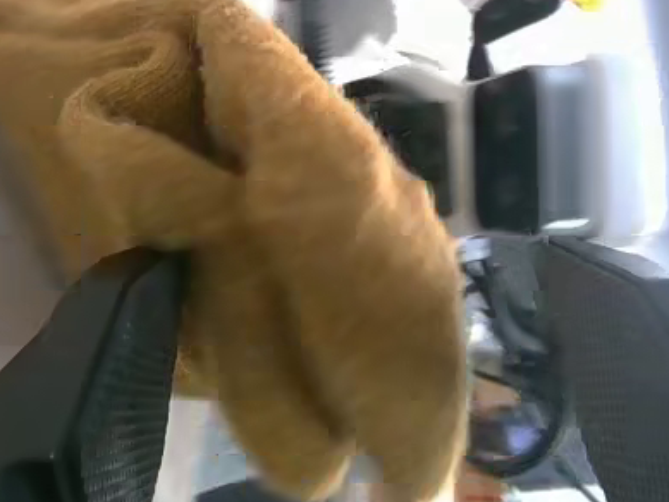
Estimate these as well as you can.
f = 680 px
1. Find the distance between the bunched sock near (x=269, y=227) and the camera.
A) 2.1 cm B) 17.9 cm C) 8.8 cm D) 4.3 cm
C) 8.8 cm
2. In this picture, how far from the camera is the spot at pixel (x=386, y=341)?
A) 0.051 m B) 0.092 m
B) 0.092 m
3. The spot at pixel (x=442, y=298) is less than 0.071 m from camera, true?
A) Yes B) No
B) No
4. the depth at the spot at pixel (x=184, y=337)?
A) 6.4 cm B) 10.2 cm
B) 10.2 cm
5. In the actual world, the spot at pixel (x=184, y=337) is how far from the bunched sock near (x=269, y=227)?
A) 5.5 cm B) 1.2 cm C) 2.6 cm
C) 2.6 cm
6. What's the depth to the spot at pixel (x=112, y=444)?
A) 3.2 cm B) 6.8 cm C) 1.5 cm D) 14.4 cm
B) 6.8 cm
